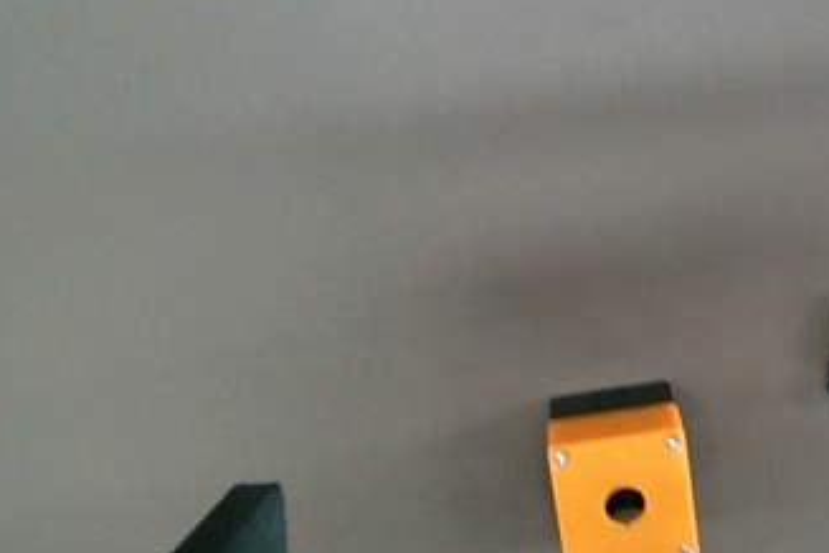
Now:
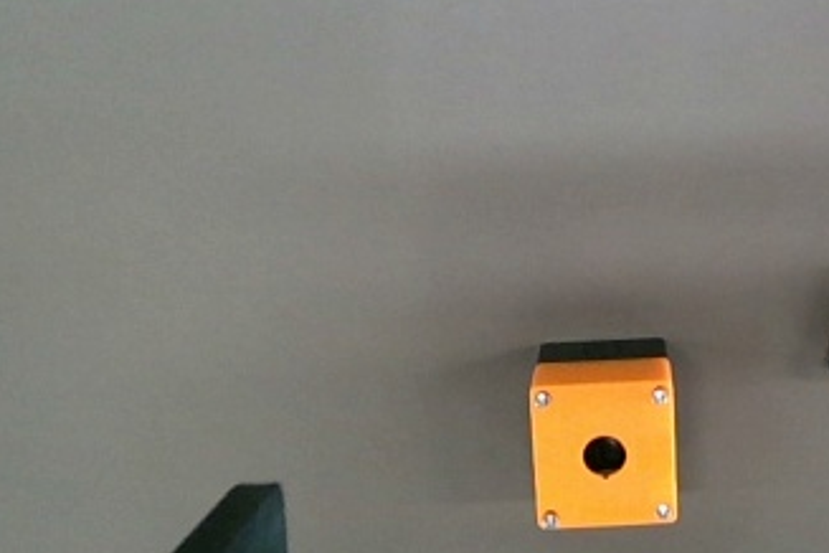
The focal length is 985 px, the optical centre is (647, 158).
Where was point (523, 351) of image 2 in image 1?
[533, 402]
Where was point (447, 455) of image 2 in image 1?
[470, 514]
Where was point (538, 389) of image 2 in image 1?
[555, 448]
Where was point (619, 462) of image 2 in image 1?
[640, 511]
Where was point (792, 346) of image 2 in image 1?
[791, 372]
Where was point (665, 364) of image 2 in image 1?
[674, 410]
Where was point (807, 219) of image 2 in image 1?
[795, 254]
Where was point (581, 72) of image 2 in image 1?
[566, 136]
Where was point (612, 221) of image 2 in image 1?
[608, 276]
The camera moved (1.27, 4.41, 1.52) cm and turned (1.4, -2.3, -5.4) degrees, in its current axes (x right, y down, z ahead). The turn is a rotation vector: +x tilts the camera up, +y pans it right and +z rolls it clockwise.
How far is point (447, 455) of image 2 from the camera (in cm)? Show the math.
Match in image 1: (470, 514)
Lens distortion: small
Without the rotation = (470, 514) rotated by (-1.4, 2.3, 5.4) degrees = (475, 522)
Parallax in y = 522 - 455 = 67 px
Pixels from centre = 522 - 158 = 364 px
Depth = (focal length * move down - pixels from centre * move ahead) / parallax = (985 * 4.41 - 364 * 1.52) / 67 = (4343.85 - 553.28) / 67 = 3790.57 / 67 = 56.6 cm
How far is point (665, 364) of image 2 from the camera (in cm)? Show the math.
Match in image 1: (674, 410)
Lens distortion: small
Without the rotation = (674, 410) rotated by (-1.4, 2.3, 5.4) degrees = (689, 439)
Parallax in y = 439 - 364 = 75 px
Pixels from centre = 439 - 158 = 281 px
Depth = (focal length * move down - pixels from centre * move ahead) / parallax = (985 * 4.41 - 281 * 1.52) / 75 = (4343.85 - 427.12) / 75 = 3916.73 / 75 = 52.2 cm
